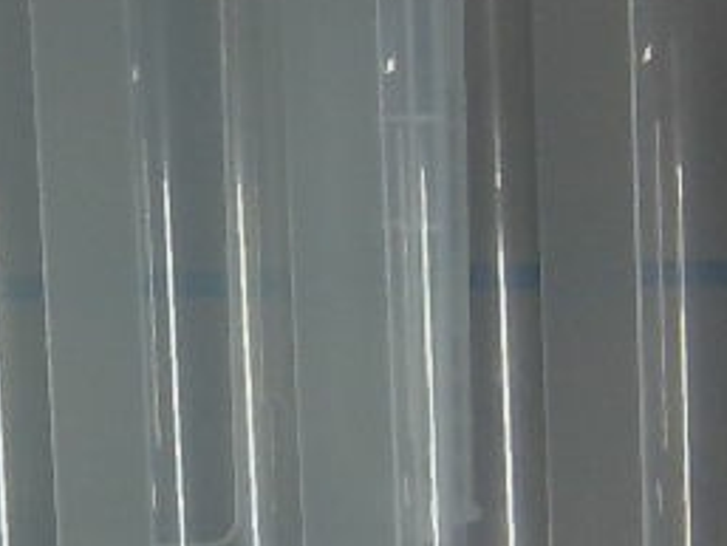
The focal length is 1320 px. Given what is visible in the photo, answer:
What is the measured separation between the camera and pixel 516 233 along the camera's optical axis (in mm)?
520

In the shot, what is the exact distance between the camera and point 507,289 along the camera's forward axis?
0.522 m

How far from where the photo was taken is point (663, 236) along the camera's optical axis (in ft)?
1.737

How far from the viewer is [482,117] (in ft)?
1.682

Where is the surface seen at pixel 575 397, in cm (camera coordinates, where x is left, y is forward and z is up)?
(-8.0, 53.3, -4.7)

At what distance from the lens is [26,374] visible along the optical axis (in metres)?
0.490

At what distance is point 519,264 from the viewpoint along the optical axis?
1.711 ft

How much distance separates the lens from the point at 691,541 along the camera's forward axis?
1.799 feet

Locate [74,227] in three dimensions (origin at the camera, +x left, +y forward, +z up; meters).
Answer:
(0.107, 0.485, 0.016)

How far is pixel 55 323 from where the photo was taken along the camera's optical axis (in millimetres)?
489

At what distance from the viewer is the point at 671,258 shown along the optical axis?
1.743 feet

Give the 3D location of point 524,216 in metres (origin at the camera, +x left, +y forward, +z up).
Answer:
(-0.061, 0.519, 0.022)
